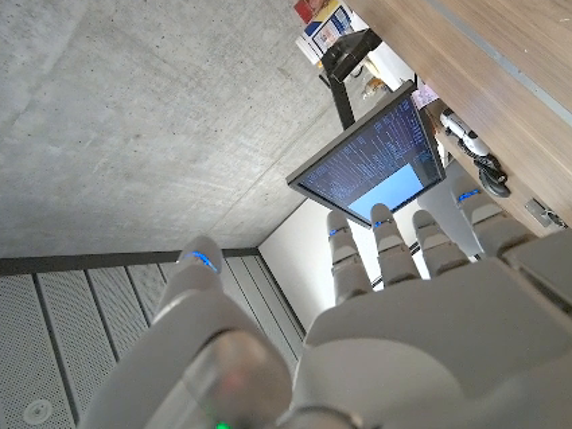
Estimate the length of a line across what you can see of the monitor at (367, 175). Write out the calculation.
True span ≈ 36.6 cm
Edges: (330, 207), (429, 125)
Apparent span = √((429 - 330)² + (207 - 125)²) = 129 px
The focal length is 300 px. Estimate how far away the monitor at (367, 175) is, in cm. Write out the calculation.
Depth = focal length · true span / apparent span = 300 · 36.6 / 129 = 85.1 cm
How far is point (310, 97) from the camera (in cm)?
167.8
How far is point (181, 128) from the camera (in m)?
1.296
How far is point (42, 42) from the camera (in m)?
0.810
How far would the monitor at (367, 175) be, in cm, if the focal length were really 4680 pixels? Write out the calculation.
Depth = focal length · true span / apparent span = 4680 · 36.6 / 129 = 1327.8 cm
